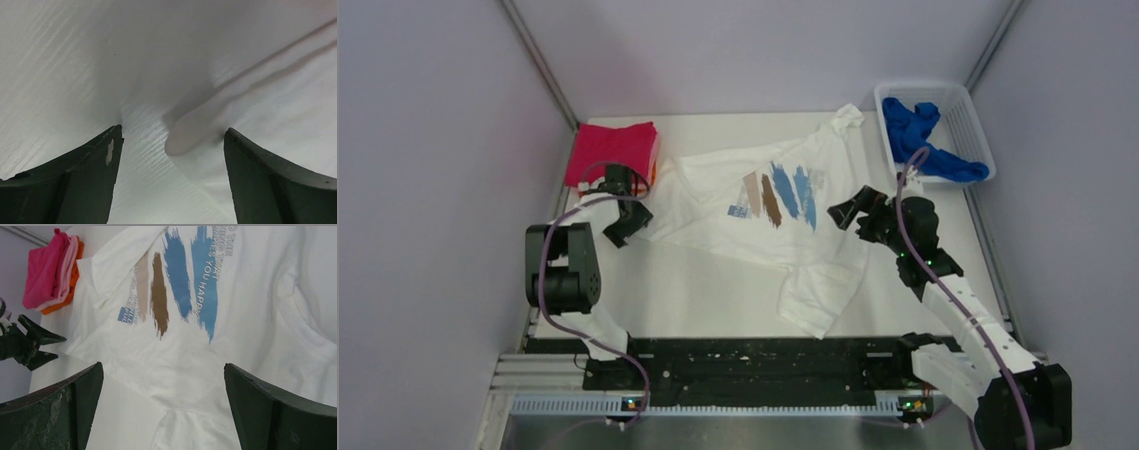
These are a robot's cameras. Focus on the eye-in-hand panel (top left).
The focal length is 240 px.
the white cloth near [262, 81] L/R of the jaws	right
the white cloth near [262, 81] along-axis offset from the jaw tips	2 cm
